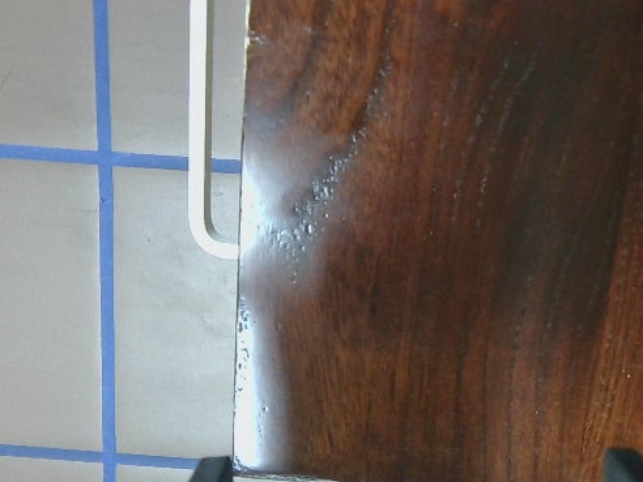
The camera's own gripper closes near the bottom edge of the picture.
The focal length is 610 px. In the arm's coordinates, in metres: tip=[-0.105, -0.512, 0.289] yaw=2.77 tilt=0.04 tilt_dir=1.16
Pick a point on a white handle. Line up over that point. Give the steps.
White handle: pixel (204, 234)
Spot straight below the gripper: (399, 359)
Error right in the image ≈ -0.088 m
Error up in the image ≈ 0.047 m
Image right, in the arm's axes = (cos(yaw), sin(yaw)) = (cos(2.77), sin(2.77)) = (-0.932, 0.363)
Image up, in the arm's axes = (-sin(yaw), cos(yaw)) = (-0.363, -0.932)
Move = error right × image right + error up × image up = -0.088 × (-0.932, 0.363) + 0.047 × (-0.363, -0.932) = (0.065, -0.076) m
Goal = tip + move = (-0.105, -0.512) + (0.065, -0.076) = (-0.040, -0.588) m
Length of the move = √(0.065² + (-0.076)²) = 0.100 m
Lined up to begin with (within 0.02 m)? 0.100 ≥ 0.02, so no
